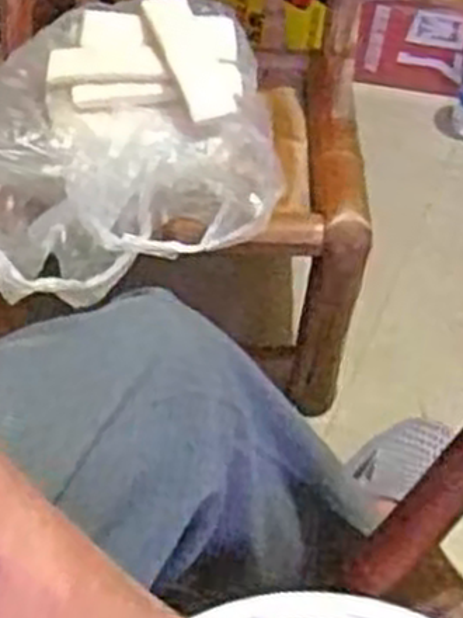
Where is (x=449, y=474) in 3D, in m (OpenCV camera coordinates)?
(0.130, 0.095, 0.651)

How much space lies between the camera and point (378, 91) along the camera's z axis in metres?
1.435

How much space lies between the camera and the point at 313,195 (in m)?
1.003

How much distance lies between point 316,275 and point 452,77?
50.4 cm

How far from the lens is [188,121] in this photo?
906mm

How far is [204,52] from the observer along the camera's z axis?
941 mm

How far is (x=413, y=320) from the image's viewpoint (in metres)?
1.246

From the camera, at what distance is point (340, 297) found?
3.337 feet

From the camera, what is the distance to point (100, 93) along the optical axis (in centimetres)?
91.6

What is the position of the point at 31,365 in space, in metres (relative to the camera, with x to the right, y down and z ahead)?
(-0.103, 0.028, 0.563)

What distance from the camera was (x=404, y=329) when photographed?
4.067 feet

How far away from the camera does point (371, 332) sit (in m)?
1.247

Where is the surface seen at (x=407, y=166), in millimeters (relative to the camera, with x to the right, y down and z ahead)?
(232, -187, 1379)
